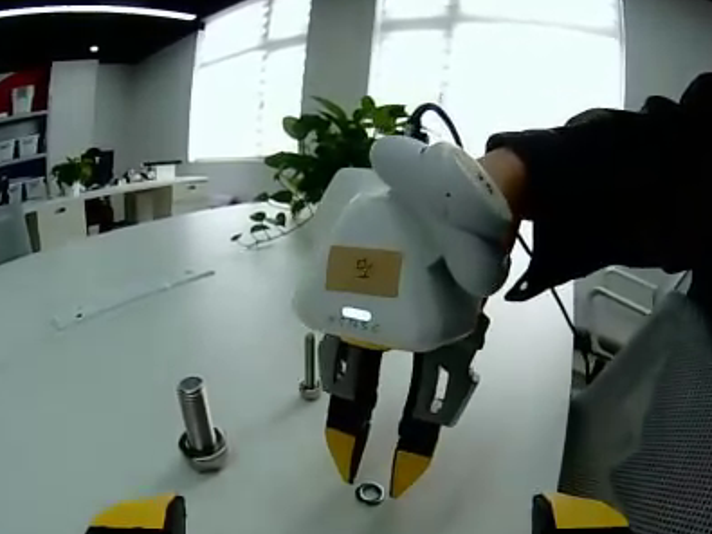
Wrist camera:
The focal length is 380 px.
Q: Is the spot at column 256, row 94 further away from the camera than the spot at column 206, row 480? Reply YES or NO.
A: YES.
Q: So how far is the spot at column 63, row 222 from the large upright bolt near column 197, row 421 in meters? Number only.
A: 2.86
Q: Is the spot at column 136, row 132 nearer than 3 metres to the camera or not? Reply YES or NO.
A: NO.
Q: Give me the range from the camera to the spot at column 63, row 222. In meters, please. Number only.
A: 2.19
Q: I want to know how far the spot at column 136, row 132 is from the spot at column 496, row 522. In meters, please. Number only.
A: 6.18
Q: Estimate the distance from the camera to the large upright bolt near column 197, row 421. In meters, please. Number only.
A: 0.22
